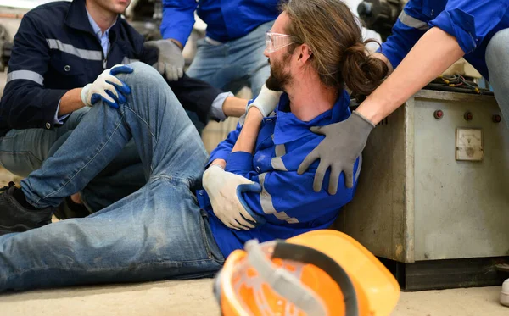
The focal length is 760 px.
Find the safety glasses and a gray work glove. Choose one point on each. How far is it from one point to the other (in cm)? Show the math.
Safety glasses: at (278, 41), depth ~ 213.5 cm
Gray work glove: at (338, 151), depth ~ 198.7 cm
Offset across the image ~ 34.3 cm
Depth offset = 213.5 - 198.7 = 14.8 cm
Total distance = sqrt(offset across the image**2 + depth offset**2) = sqrt(34.3**2 + 14.8**2) = 37.4 cm
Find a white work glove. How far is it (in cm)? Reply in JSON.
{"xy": [229, 196], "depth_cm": 209.4}
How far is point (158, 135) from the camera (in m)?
2.294
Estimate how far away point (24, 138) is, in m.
2.803
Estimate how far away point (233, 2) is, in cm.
303.4
